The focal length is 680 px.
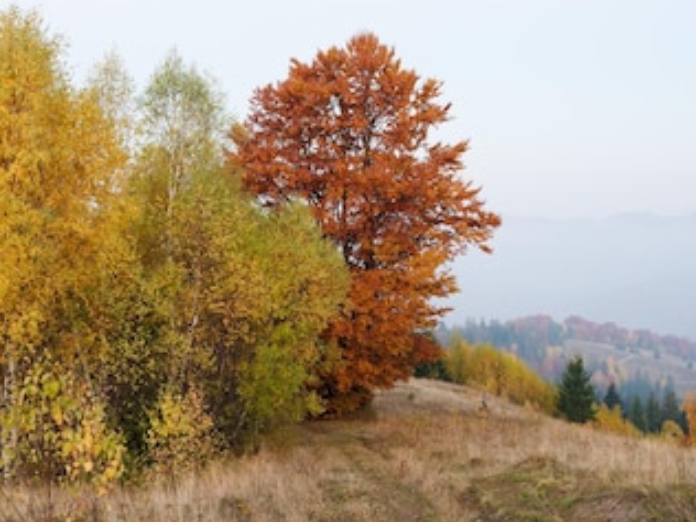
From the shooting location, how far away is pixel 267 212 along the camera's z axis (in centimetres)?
2351

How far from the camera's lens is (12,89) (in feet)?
52.1

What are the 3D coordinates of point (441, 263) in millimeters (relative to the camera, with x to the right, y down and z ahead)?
(3289, 14, 25623)

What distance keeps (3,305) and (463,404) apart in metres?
27.9

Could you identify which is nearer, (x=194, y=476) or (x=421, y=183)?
(x=194, y=476)

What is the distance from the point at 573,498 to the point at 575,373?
56.4 meters

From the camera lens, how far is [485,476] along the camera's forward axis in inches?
677

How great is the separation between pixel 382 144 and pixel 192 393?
46.4 ft

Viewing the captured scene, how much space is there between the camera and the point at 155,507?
11132 mm

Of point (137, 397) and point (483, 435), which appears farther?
point (483, 435)

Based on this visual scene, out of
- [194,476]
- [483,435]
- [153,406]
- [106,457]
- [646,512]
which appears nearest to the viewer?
[106,457]

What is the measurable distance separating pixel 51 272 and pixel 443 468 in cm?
1133

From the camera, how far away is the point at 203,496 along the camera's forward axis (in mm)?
12420

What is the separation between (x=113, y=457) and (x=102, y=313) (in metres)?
12.2

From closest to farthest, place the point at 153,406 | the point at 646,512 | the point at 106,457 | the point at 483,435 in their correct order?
the point at 106,457, the point at 646,512, the point at 153,406, the point at 483,435

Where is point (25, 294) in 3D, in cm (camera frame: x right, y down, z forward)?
(-792, 83, 1595)

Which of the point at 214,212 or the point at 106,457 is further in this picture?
the point at 214,212

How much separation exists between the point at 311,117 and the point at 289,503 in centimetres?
1658

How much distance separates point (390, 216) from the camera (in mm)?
26335

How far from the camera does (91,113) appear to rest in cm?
1686

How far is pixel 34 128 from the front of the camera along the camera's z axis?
15503 millimetres

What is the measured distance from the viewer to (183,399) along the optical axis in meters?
15.8

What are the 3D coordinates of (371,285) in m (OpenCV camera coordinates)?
(0.74, 0.83, 25.25)
